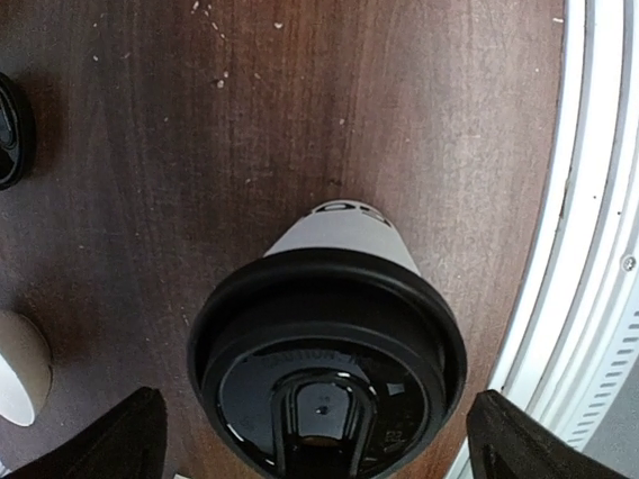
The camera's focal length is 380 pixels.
the smooth white ceramic bowl at (2, 354) left-right relation to gripper:
left
the black lid at (327, 355) lateral offset from the gripper axis (centimeters; positive means right):
0.2
TCP to the smooth white ceramic bowl at (2, 354) along tool axis (centimeters):
8.6
the black lid at (327, 355) vertical alignment error from the gripper's centerline, hand camera (centimeters; use signs: + is up):
1.9
